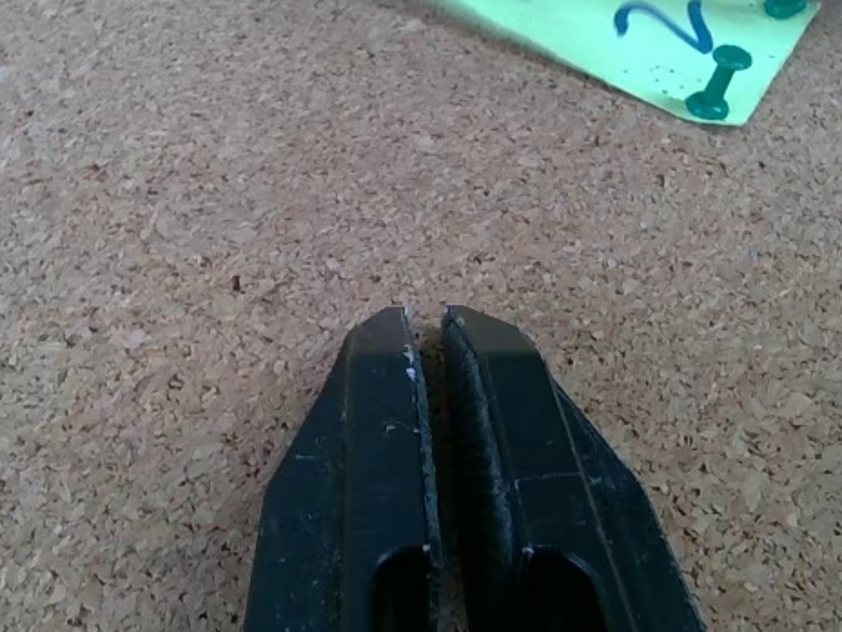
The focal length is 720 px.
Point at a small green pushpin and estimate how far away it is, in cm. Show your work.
Location: (706, 104)
Endpoints: (701, 117), (737, 45)
Size in pixels = √((737 − 701)² + (117 − 45)²) = 80 px
Real size ≈ 1.4 cm
Distance from the camera = focal length × real size ÷ size in pixels = 720 × 1.4 ÷ 80 = 12.6 cm
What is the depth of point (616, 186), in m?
0.127
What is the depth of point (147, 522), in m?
0.094
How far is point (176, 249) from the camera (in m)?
0.119
